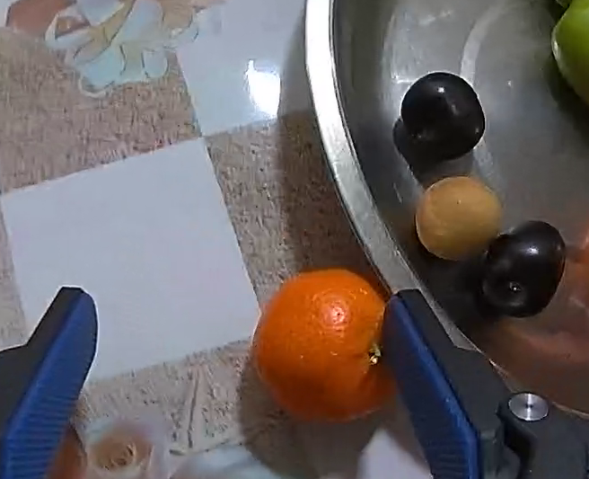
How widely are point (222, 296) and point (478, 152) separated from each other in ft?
0.317

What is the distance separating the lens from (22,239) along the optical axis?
152 millimetres

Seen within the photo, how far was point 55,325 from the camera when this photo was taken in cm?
9.5

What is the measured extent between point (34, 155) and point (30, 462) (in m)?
0.111

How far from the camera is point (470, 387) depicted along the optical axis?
0.294 feet

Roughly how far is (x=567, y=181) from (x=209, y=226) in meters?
0.127

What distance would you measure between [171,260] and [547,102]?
0.477 ft

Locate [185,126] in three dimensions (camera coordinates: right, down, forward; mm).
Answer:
(-34, -35, 165)

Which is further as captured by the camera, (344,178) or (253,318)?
(253,318)

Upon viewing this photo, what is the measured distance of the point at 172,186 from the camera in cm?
16.1

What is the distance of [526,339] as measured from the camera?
0.167 m

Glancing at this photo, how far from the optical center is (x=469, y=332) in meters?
0.162

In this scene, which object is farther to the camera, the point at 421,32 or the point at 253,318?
the point at 421,32

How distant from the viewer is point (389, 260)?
133mm

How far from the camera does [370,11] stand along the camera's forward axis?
17.0 cm

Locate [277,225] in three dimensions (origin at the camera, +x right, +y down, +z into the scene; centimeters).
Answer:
(-0.5, -0.4, 16.4)

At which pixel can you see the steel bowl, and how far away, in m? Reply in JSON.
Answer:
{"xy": [322, 22], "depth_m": 0.143}

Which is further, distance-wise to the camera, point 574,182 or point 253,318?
point 574,182
